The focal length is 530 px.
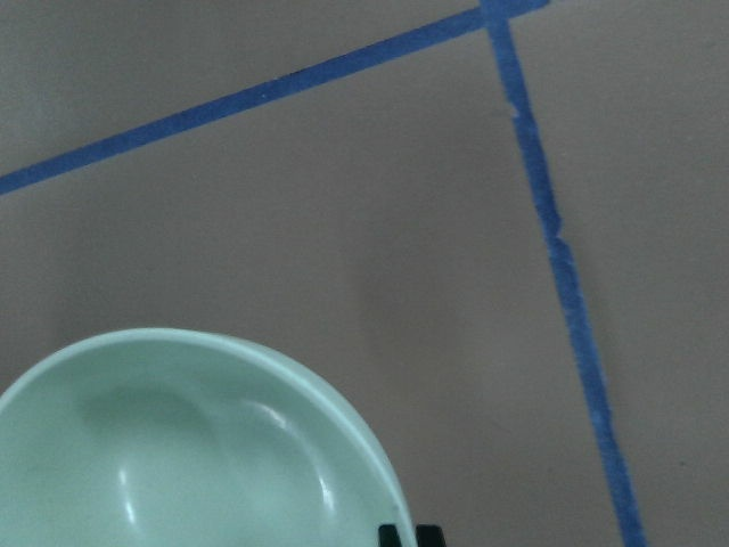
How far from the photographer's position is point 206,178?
269 mm

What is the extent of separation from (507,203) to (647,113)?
6.9 centimetres

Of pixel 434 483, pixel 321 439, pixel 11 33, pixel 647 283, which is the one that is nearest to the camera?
pixel 321 439

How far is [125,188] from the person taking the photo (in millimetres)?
278

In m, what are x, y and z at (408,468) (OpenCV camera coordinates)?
(0.021, 0.095, 0.255)

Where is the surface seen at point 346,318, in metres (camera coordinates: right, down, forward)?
(-0.009, 0.023, 0.258)

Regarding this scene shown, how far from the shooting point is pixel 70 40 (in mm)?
280

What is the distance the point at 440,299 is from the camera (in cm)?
24.8

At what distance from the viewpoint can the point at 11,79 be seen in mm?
289

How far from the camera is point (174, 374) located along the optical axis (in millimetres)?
195

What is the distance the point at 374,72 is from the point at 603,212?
0.12m

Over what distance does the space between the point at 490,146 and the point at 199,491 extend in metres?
0.19

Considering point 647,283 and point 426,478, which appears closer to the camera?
point 647,283

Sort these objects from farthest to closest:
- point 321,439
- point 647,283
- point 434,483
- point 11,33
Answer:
1. point 11,33
2. point 434,483
3. point 647,283
4. point 321,439

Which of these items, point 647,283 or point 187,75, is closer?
point 647,283

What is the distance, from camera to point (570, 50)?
0.758ft

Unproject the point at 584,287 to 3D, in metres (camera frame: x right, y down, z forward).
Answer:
(0.098, 0.007, 0.235)

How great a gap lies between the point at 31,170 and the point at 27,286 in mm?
64

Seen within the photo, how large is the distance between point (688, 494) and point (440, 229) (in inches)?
6.29

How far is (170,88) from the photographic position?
10.64 inches

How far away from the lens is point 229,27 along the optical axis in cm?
26.2

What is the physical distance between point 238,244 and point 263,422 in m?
0.10

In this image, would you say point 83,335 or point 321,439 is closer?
point 321,439
